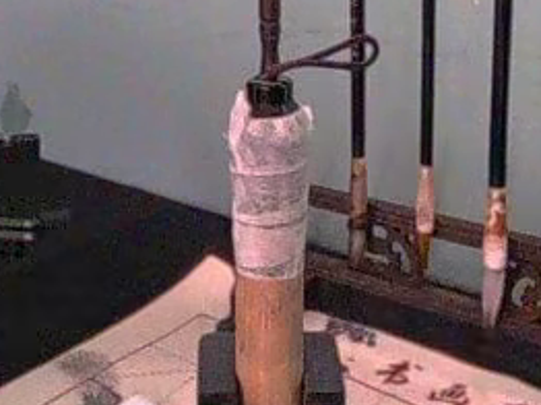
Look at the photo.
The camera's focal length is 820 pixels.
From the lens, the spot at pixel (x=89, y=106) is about 0.844 m away.
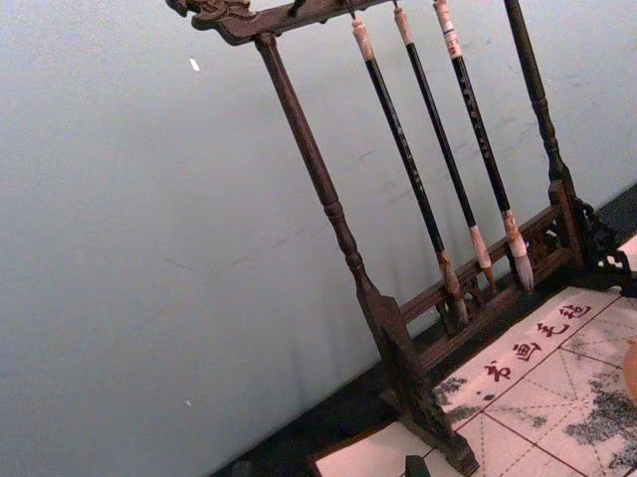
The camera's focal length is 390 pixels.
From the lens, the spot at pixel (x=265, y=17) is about 0.225 m away.
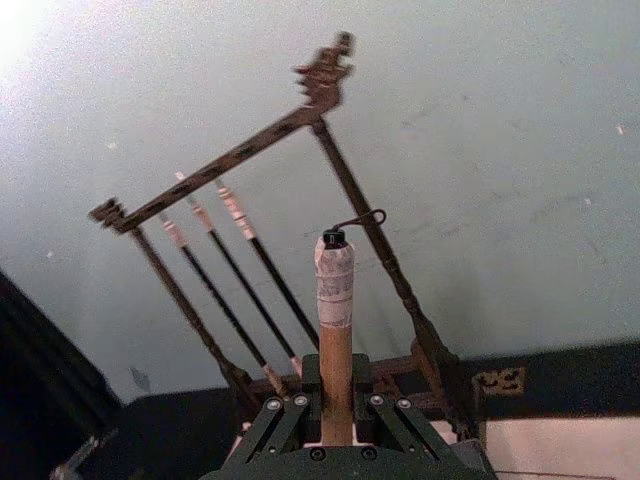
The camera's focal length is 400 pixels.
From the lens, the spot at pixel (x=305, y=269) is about 0.517 m away.
